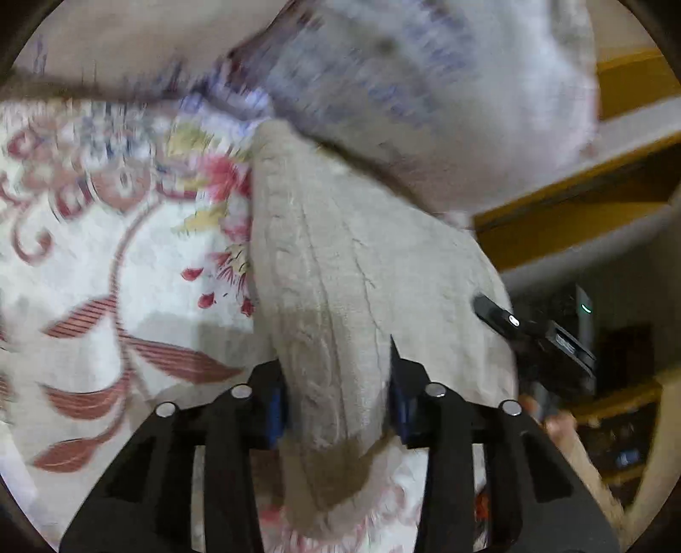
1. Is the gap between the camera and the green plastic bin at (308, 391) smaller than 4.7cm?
I don't see the green plastic bin anywhere in the frame.
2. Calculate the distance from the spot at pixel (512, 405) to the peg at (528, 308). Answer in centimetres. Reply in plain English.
This image doesn't seem to have a peg in it.
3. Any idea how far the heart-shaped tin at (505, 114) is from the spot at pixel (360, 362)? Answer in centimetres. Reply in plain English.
I don't see the heart-shaped tin anywhere in the frame.
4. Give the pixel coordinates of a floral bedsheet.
(107, 264)
